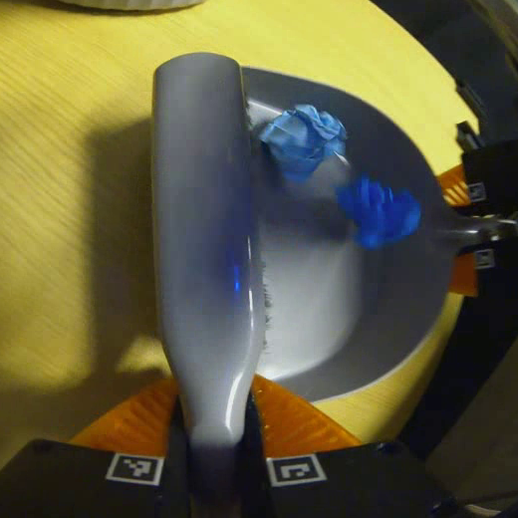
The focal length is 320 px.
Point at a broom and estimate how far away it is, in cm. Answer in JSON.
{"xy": [207, 207], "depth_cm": 9.1}
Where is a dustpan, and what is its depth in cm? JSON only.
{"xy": [339, 308], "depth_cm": 19.0}
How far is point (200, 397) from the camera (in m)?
0.084
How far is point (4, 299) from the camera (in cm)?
13.7
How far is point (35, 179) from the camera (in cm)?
15.1
